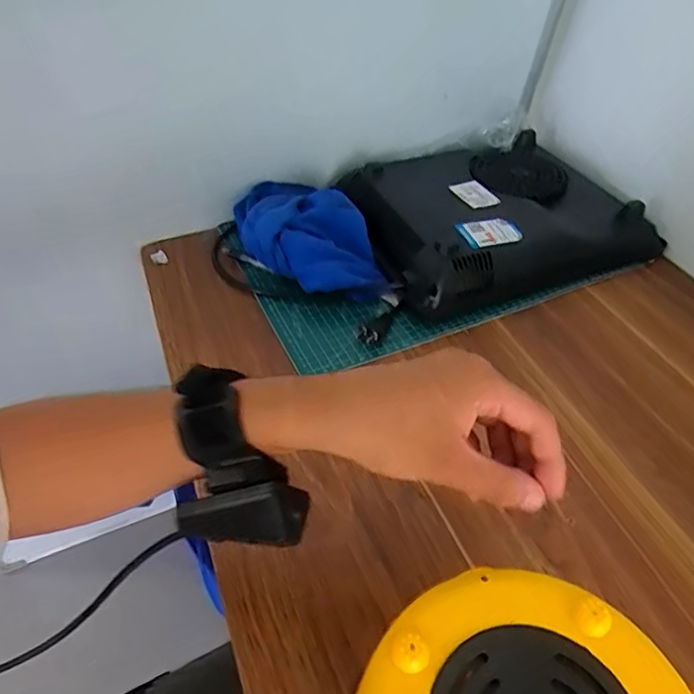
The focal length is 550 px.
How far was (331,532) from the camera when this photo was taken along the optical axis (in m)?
0.425

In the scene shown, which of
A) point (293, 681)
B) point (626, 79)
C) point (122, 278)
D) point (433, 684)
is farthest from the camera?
point (122, 278)

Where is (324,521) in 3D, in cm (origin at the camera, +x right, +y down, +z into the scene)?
(-1.7, 13.6, 43.0)

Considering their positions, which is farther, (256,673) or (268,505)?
(256,673)

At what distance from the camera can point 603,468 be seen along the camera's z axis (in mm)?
464

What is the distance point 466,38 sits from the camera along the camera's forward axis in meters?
0.682

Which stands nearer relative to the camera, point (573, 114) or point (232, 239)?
point (232, 239)

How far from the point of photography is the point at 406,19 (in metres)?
0.603

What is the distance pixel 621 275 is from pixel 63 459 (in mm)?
609

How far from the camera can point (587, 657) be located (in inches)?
10.20

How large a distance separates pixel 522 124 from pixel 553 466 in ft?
2.194

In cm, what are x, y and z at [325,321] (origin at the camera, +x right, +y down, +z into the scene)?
(-2.4, -2.8, 61.3)

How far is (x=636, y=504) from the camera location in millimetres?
449

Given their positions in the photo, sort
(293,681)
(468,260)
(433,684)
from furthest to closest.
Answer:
(468,260) > (293,681) > (433,684)

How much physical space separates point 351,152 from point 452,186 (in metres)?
0.155

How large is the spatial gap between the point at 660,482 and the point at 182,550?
1028mm

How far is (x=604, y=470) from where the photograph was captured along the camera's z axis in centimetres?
46.3

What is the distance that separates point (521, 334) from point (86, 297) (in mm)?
834

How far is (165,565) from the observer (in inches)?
47.54

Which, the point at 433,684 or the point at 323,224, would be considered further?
the point at 323,224

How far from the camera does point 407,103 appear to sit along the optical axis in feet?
2.382

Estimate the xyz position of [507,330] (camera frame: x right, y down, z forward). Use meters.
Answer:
(0.171, -0.017, 0.589)

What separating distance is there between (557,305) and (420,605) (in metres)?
0.429
